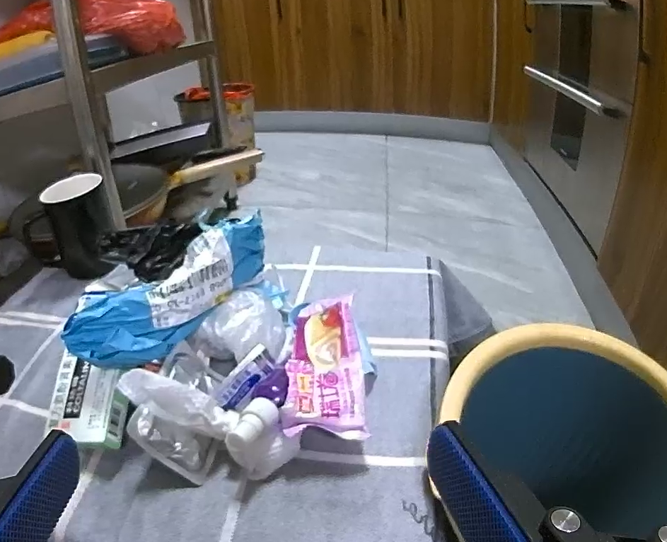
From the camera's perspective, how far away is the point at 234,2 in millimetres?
1495

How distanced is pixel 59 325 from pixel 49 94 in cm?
32.0

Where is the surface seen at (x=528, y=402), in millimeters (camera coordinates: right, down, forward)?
(193, 119, 378)

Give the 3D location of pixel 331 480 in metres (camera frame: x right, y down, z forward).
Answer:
(0.002, 0.141, 0.273)

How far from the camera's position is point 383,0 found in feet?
4.73

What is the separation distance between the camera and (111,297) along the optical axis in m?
0.28

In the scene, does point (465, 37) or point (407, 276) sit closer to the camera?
point (407, 276)

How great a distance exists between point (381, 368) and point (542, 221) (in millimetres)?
958

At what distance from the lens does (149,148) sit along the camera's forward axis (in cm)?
94.5

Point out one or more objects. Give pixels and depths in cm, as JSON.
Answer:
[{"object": "bin", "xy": [581, 430], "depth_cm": 37.9}]

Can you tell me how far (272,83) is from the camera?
1684 mm

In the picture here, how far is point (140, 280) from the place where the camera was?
0.35 metres

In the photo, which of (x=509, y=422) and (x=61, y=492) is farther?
(x=509, y=422)

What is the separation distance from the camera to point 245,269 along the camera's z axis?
0.35 m

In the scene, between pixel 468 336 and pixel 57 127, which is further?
pixel 57 127

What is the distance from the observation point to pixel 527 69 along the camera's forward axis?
104.0 centimetres

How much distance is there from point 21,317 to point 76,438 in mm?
244

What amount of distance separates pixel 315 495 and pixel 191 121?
1.11 metres
